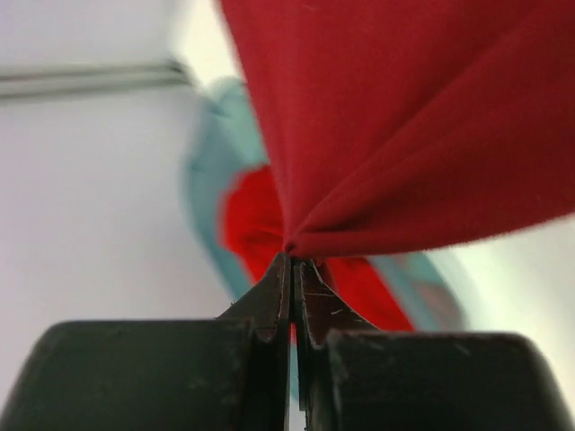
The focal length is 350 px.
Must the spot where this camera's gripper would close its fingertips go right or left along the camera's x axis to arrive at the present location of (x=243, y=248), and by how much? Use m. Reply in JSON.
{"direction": "left", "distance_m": 0.048}

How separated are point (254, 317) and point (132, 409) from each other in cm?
5.2

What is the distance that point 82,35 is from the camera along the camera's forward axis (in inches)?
17.28

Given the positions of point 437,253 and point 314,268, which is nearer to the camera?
point 314,268

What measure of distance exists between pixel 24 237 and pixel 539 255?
48.9cm

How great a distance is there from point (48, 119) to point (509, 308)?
1.833ft

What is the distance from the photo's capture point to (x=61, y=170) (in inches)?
16.88

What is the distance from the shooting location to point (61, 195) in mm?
415

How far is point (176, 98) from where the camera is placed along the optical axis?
0.567 metres

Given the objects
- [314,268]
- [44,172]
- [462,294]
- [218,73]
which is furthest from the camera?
[218,73]

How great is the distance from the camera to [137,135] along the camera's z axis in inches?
19.76

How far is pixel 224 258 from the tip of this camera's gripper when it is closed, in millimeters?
323

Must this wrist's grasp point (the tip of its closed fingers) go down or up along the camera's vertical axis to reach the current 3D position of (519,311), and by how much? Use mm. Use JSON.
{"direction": "down", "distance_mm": 57}

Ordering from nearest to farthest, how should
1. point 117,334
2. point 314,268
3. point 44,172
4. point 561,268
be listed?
point 117,334
point 314,268
point 561,268
point 44,172

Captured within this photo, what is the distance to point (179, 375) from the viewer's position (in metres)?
0.031

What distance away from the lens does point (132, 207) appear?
0.450m

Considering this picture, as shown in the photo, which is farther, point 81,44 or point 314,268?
point 81,44

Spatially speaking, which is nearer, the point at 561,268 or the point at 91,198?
the point at 561,268

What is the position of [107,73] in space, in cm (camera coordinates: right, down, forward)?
(-26.4, -20.4, 49.7)

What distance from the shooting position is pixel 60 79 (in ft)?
1.507

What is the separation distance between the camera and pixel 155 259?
435mm

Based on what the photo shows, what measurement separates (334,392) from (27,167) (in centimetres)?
50.0

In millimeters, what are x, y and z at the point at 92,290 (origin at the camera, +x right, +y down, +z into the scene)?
(-221, 82, 385)

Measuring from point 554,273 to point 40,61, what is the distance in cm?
59.2

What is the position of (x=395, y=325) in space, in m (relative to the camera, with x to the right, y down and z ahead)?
(0.103, 0.108, 0.347)

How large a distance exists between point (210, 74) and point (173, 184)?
164mm

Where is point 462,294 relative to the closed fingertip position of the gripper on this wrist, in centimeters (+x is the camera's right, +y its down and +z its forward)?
(15.1, 5.2, 16.3)
